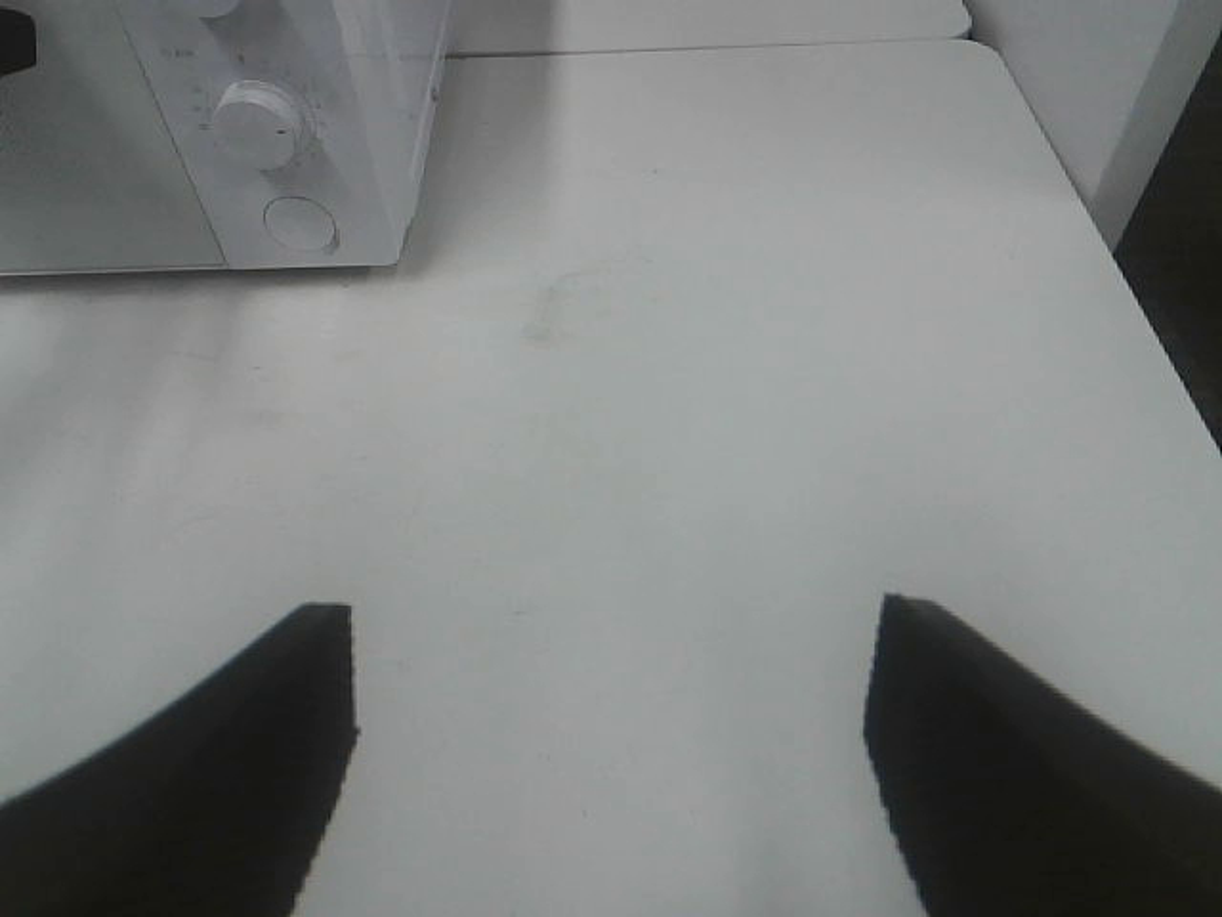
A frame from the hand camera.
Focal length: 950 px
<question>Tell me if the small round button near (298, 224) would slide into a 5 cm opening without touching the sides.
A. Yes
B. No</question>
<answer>A. Yes</answer>
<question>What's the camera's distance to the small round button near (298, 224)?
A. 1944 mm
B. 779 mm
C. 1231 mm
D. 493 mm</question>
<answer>D. 493 mm</answer>
